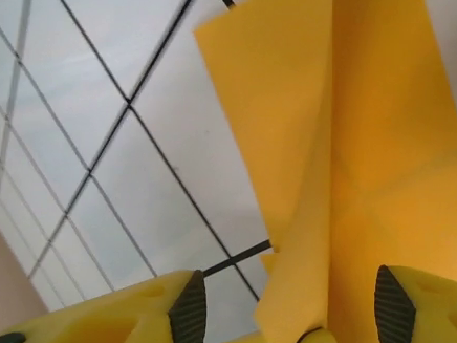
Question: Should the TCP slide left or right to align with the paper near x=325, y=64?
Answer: right

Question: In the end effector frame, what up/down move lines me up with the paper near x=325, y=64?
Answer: 1.3 in up

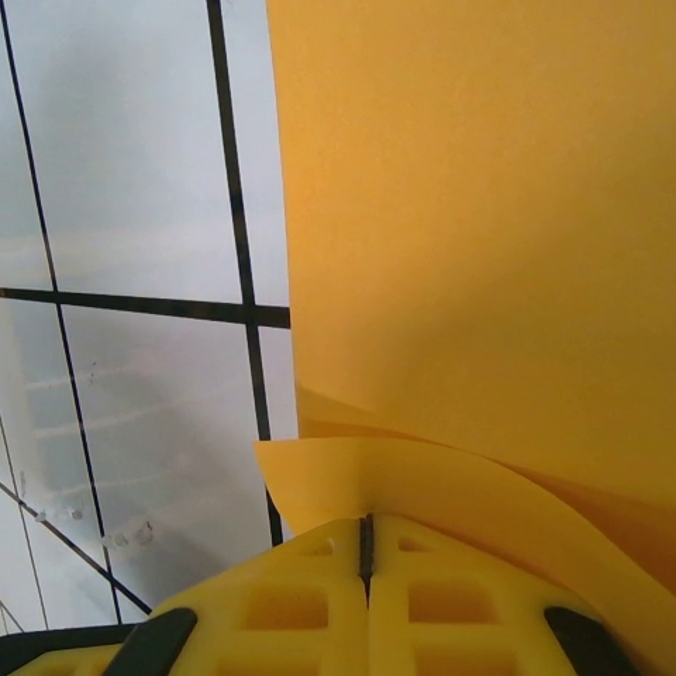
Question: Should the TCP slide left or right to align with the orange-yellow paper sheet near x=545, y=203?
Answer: right

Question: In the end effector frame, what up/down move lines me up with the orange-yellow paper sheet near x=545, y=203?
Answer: 2.3 in up

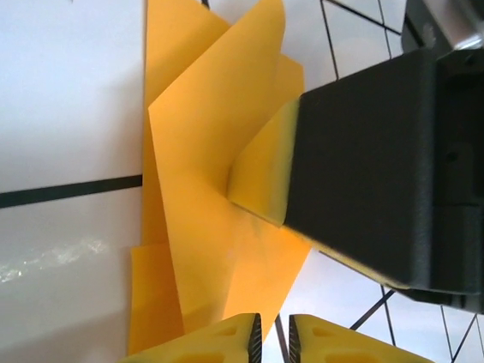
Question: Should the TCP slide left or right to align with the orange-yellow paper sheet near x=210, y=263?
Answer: left

